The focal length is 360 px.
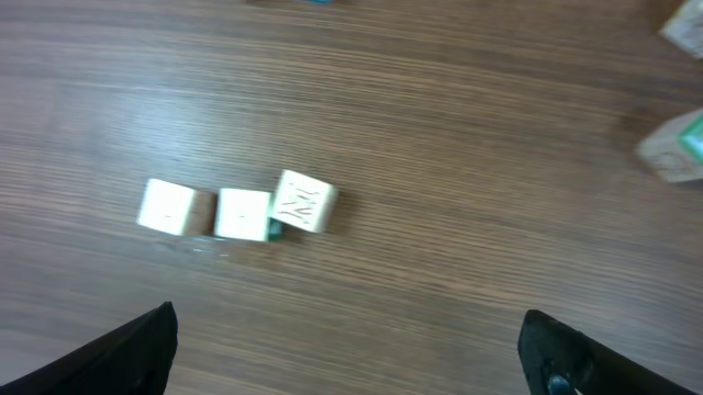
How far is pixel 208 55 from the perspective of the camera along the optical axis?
0.255 m

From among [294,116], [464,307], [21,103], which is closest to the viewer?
[464,307]

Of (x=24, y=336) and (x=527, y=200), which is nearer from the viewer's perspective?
(x=527, y=200)

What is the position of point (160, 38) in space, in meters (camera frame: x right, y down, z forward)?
(-0.137, -0.116, 0.260)

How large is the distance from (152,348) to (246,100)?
0.198 m

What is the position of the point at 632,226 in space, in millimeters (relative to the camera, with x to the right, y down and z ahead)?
(178, 19, 220)

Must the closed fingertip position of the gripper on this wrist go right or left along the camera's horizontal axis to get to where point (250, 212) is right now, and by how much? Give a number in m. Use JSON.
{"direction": "left", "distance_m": 0.058}

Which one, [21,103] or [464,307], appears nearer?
[464,307]

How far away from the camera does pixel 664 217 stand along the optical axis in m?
0.219

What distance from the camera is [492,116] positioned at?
0.233 meters

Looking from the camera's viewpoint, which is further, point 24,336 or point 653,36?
point 24,336

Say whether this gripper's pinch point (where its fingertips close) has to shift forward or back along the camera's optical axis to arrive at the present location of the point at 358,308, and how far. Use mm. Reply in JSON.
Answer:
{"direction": "forward", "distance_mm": 137}

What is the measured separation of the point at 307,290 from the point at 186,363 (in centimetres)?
9.7

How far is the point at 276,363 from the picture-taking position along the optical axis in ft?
0.765

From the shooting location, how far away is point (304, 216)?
0.208 meters

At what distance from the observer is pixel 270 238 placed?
0.716 ft

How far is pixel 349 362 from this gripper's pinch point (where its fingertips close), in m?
0.152

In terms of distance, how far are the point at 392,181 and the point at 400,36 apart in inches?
3.95

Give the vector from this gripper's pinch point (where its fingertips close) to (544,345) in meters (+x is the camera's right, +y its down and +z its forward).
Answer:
(0.046, 0.000, -0.012)

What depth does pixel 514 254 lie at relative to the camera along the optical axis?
0.738ft

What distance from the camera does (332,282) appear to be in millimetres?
234

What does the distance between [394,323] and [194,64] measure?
22.8cm

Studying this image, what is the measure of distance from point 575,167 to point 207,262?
25.0 cm

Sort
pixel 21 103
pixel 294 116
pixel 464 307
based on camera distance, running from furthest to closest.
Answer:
1. pixel 21 103
2. pixel 294 116
3. pixel 464 307

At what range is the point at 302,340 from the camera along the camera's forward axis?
23.3cm

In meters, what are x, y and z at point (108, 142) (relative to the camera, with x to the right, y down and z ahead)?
(-0.174, -0.040, 0.257)

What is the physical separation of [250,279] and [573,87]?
0.248 metres
